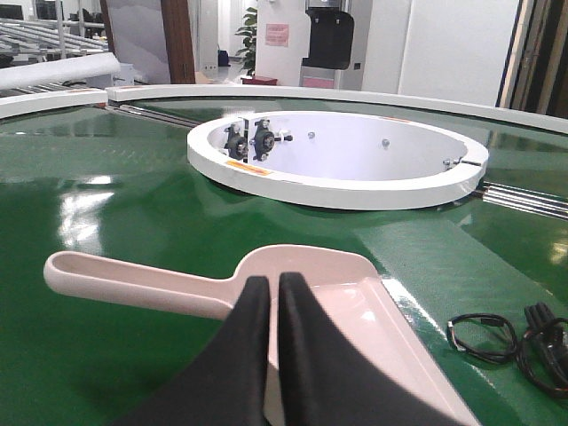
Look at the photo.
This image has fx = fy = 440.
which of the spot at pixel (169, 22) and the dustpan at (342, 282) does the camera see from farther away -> the spot at pixel (169, 22)
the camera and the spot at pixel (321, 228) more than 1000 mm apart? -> no
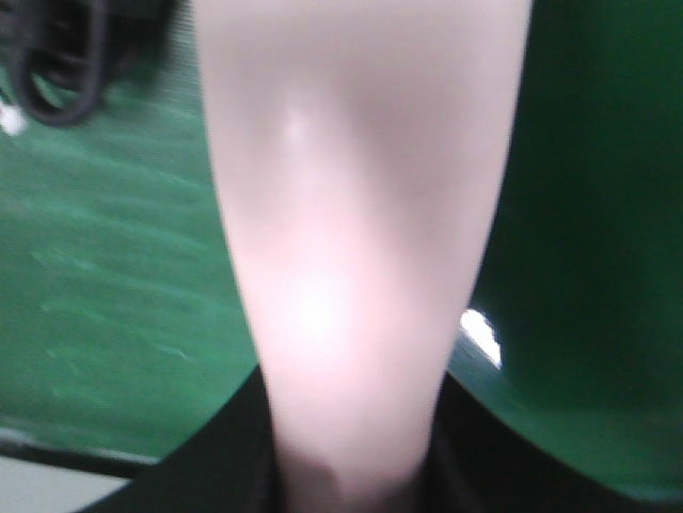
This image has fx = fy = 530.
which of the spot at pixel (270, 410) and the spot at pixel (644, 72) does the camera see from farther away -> the spot at pixel (644, 72)
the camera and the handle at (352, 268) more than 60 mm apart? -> yes
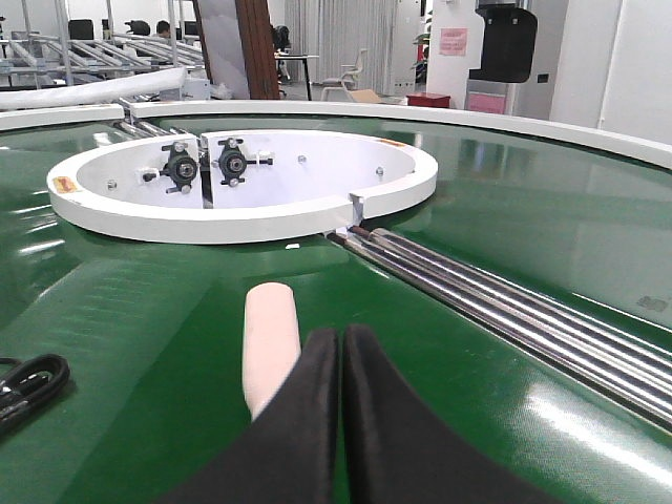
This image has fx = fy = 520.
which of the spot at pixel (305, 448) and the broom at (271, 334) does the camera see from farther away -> the broom at (271, 334)
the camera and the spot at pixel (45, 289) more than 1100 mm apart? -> no
